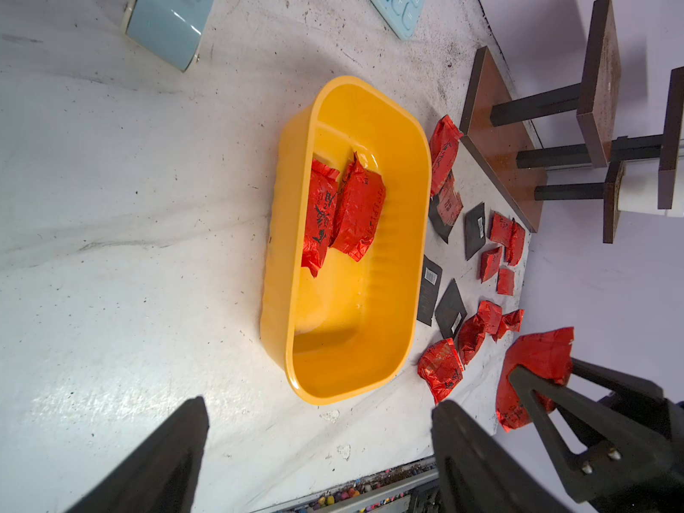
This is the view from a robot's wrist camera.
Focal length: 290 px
State the lateral offset of the crinkled red tea bag at x=537, y=369 with respect to the gripper tips. (in millimetres) Leave out the unit. Use signs: + is right.
161

How far forward is the crinkled red tea bag at x=537, y=369, measured from the fingertips along where the gripper points in millimetres? Leave out the unit.
94

